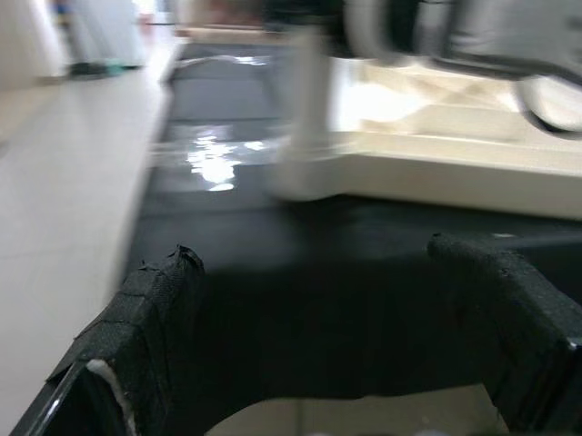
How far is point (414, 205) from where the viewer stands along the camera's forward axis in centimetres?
28.4

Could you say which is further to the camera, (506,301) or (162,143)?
(162,143)

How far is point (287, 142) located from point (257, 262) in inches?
3.79

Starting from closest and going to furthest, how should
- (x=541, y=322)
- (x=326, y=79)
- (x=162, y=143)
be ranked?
(x=541, y=322)
(x=326, y=79)
(x=162, y=143)

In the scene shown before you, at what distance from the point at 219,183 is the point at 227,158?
49 mm

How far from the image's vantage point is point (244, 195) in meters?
0.287

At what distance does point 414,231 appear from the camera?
0.254 m

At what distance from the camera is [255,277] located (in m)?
0.219

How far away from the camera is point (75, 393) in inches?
2.18

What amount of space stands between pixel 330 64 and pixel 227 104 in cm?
27.3

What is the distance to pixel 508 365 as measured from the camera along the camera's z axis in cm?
7.0

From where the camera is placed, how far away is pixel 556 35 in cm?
14.6

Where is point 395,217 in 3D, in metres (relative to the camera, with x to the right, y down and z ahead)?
(0.075, 0.001, 0.267)

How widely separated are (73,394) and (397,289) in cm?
19.8

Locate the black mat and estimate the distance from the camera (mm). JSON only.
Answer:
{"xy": [346, 309], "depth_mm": 229}

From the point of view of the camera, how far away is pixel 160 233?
0.802 ft

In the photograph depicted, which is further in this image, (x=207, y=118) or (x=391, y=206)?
(x=207, y=118)

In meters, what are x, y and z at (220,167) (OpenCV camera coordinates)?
(-0.063, -0.043, 0.328)
